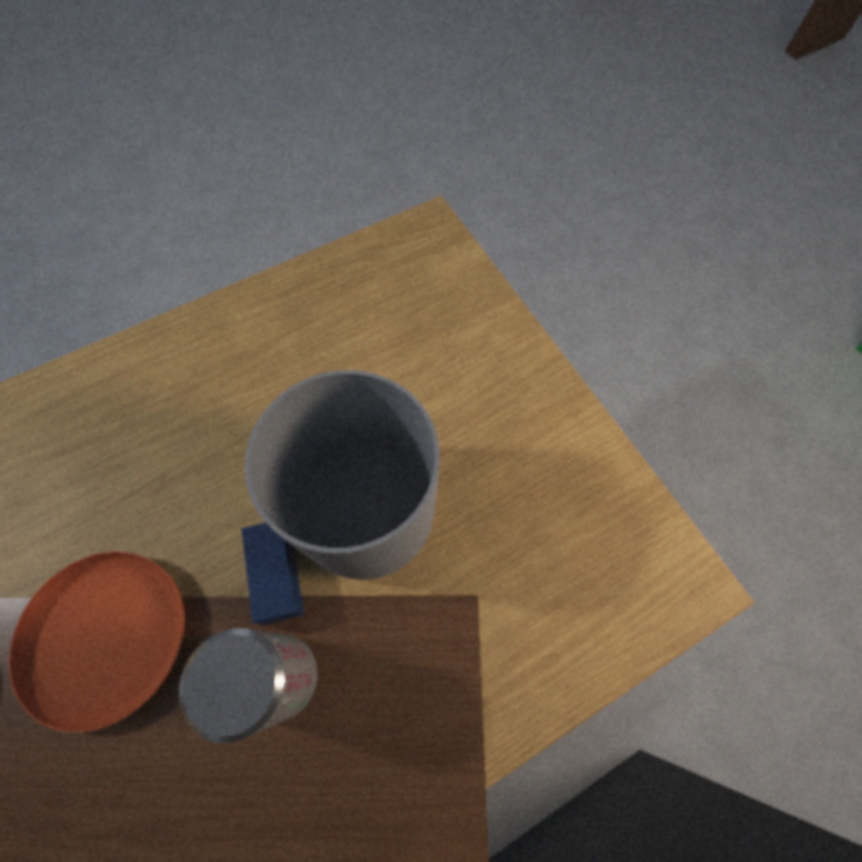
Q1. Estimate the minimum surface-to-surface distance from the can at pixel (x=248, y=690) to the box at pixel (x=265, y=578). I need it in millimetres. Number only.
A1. 10

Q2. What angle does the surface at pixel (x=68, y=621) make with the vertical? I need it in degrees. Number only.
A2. 90

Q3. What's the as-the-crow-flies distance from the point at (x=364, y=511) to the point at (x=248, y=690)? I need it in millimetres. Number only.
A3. 193

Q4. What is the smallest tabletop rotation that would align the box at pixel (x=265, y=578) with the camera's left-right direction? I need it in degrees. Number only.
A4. 76

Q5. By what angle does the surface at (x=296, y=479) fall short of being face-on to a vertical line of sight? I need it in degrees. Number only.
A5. 89

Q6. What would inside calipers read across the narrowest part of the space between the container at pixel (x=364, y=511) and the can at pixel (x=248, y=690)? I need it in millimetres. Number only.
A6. 59

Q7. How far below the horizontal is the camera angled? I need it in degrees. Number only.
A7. 67

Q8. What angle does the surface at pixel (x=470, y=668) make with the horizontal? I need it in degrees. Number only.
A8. 0

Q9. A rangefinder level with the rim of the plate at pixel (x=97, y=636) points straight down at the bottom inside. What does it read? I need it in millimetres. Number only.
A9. 14

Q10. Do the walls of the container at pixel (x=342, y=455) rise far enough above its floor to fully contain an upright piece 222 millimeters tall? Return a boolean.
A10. False

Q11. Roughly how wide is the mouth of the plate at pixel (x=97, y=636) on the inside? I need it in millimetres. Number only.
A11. 137

